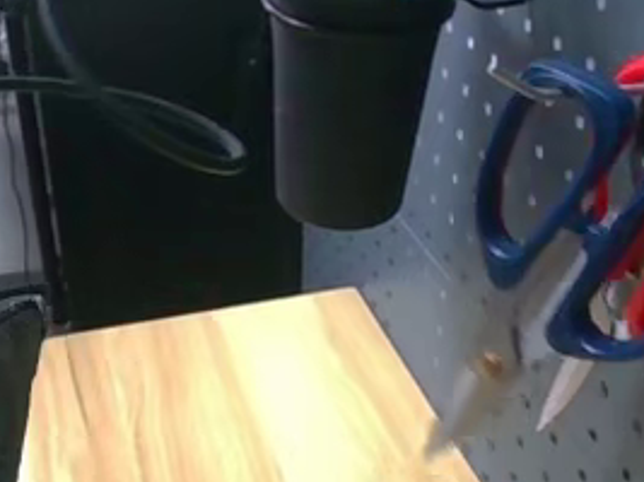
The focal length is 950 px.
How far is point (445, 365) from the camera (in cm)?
53.0
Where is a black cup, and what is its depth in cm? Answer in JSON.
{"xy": [350, 49], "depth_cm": 35.6}
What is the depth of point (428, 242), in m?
0.53
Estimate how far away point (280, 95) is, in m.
0.39
